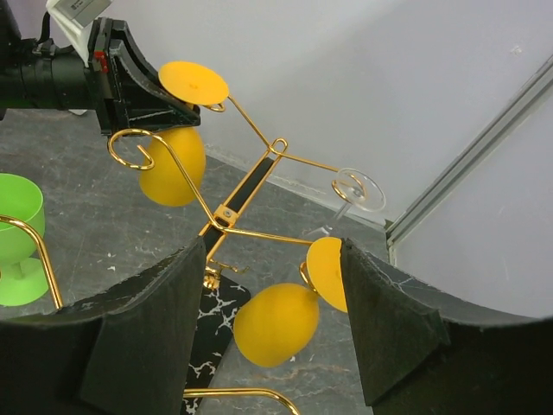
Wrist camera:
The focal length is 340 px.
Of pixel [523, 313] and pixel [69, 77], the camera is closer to pixel [69, 77].
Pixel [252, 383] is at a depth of 0.483 m.
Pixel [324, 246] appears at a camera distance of 0.312 m.
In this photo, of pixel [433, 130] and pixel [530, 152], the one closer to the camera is pixel [530, 152].
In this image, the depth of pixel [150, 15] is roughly 0.606 m.
